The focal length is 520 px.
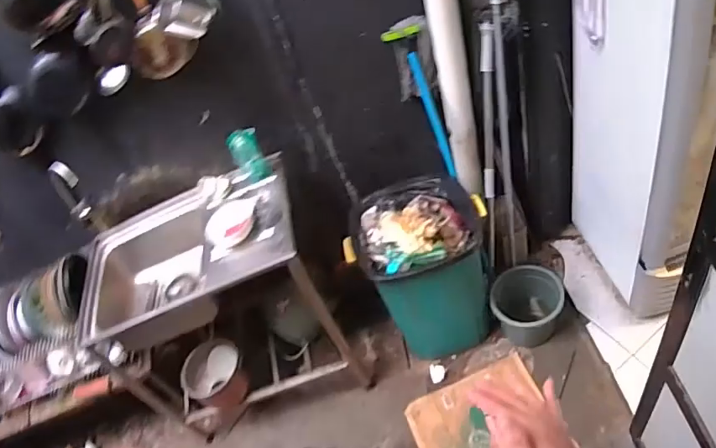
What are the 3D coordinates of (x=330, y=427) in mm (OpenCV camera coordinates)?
(-122, 704, 1722)

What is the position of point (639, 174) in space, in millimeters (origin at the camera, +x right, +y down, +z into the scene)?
(767, -148, 1265)

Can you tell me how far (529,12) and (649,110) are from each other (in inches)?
18.31

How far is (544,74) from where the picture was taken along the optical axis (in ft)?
4.76

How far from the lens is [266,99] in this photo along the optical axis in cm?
152.7

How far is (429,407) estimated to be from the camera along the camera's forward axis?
1.66 m

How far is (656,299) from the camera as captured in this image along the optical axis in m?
1.43

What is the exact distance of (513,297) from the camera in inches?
68.58

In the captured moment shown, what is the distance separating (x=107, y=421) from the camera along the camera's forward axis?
195.5 cm

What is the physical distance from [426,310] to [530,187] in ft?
1.90

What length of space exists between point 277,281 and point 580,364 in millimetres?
1063

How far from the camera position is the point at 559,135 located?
1588mm

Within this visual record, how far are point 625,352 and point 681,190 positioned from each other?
2.074ft

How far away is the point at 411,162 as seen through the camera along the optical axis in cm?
170.1

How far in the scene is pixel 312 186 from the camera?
1.74m

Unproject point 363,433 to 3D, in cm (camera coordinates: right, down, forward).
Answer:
(-0.8, 70.8, 166.7)
